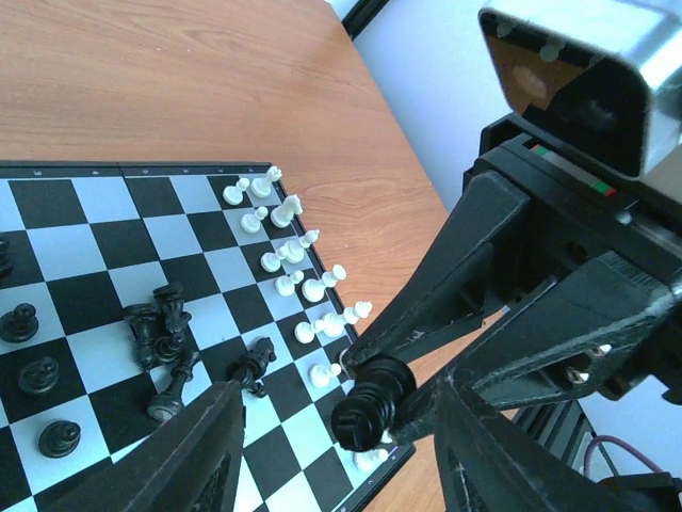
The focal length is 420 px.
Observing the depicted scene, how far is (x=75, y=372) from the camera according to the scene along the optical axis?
0.670ft

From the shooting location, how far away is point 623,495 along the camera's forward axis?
0.327 m

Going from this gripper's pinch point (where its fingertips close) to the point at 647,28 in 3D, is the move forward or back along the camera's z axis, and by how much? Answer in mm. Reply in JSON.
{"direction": "back", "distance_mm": 25}

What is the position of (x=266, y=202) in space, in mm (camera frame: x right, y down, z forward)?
(-60, -48, 356)

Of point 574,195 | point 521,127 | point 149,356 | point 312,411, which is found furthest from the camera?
point 312,411

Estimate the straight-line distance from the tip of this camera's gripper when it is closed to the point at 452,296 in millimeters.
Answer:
67

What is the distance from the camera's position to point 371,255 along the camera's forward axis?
0.452 metres

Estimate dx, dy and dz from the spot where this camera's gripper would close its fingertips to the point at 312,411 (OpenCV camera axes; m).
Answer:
(-0.018, 0.072, 0.193)

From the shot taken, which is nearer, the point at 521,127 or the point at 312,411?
the point at 521,127

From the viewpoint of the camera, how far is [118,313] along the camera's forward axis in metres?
0.232

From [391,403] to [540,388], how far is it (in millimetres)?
56

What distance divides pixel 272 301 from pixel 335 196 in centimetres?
18.5

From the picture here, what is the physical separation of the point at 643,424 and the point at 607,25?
27.36 inches

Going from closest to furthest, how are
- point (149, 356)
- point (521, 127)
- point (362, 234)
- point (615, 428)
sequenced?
1. point (521, 127)
2. point (149, 356)
3. point (362, 234)
4. point (615, 428)

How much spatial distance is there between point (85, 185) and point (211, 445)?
238mm

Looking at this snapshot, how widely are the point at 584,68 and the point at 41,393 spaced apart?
0.236m

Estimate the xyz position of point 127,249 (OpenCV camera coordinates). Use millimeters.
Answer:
(-128, -5, 253)

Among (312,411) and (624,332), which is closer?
(624,332)

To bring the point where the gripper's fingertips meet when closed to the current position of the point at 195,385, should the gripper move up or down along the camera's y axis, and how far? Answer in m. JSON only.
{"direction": "down", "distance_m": 0.040}

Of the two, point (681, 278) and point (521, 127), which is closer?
point (681, 278)

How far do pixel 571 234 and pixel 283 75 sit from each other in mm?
464

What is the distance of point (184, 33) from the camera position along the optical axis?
0.416 m

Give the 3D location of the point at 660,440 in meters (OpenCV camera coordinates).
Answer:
(0.448, 0.252, 0.572)

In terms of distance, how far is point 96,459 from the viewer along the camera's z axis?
194 mm

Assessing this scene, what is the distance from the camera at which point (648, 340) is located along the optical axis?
4.94 inches

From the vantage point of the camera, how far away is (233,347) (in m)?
0.271

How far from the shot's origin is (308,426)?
28.0cm
